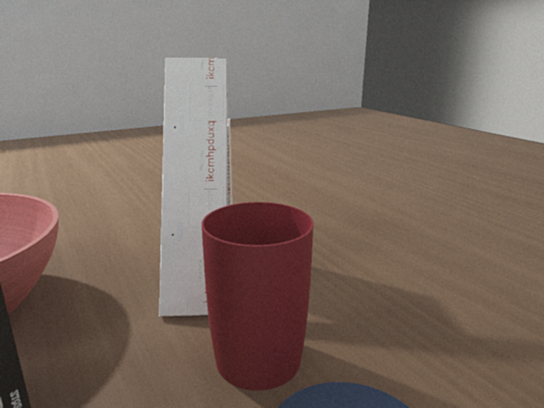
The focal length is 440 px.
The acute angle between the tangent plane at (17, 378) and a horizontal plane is 90°.
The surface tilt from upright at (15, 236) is 32°.
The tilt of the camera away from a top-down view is 69°.
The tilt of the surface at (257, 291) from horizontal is 89°.
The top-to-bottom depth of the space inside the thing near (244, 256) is 3.5in.
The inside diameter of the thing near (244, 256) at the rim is 2.3in.
